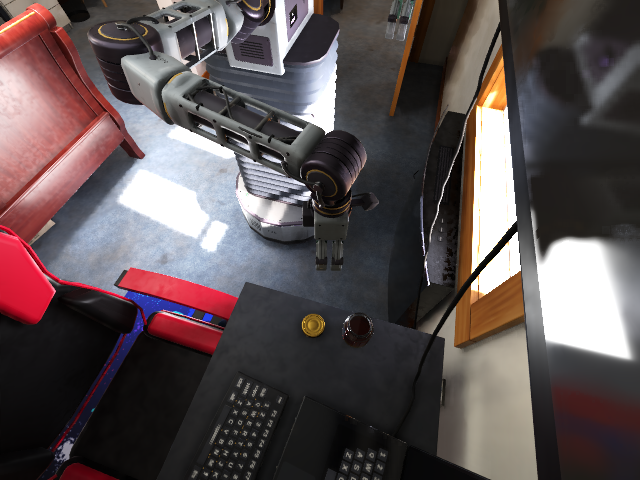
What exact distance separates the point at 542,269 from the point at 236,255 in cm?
165.0

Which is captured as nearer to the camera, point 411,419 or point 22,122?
point 411,419

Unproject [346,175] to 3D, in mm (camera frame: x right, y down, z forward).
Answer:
(34, -83, 376)

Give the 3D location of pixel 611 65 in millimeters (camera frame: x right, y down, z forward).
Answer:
(116, -69, 115)

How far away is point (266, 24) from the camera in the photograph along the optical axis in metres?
0.80

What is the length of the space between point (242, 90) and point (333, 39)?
35.0cm

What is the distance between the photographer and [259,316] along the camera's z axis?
751mm

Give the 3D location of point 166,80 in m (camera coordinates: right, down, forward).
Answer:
(-0.224, -0.233, 0.424)

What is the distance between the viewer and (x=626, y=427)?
0.08 metres

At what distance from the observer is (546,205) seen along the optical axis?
0.447ft

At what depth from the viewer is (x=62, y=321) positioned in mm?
748

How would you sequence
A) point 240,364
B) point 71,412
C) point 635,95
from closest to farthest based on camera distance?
point 635,95 < point 240,364 < point 71,412

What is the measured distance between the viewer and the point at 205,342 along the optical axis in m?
0.94

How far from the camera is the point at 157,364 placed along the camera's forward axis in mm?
944

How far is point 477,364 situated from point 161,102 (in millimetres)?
829

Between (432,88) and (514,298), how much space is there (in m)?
2.45

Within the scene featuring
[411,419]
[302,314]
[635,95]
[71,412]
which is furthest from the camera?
[71,412]

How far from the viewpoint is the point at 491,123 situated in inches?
44.10

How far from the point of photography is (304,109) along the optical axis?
3.366 ft

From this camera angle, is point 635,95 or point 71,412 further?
point 71,412

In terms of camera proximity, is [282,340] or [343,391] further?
[282,340]

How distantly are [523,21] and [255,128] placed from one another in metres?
0.30

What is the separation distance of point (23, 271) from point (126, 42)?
0.52m
